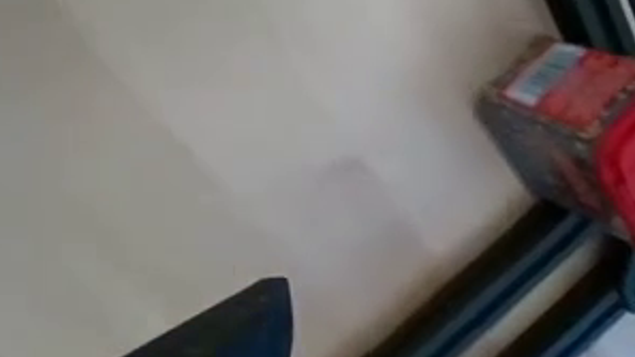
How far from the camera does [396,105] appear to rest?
275 millimetres

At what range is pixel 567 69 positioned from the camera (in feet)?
0.839

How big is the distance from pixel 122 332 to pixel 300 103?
0.106 m

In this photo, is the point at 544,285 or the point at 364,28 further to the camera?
the point at 544,285

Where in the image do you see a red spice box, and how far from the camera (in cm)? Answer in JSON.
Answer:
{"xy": [612, 144], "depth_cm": 22.2}

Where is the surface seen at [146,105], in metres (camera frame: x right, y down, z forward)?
(-0.056, -0.024, 0.246)

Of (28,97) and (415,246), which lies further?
(415,246)

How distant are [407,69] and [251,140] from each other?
0.216 ft

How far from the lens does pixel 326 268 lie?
0.288m

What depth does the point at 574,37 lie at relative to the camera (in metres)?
0.286

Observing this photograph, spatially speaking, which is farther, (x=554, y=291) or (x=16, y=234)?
(x=554, y=291)

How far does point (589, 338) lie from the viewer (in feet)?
1.081

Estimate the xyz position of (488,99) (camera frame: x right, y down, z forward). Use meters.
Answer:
(0.069, -0.032, 0.277)

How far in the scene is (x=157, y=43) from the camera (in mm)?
241

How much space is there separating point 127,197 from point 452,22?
136 mm

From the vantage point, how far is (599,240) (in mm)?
329

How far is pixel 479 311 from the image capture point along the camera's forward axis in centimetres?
30.4

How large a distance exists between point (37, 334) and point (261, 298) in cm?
18.3
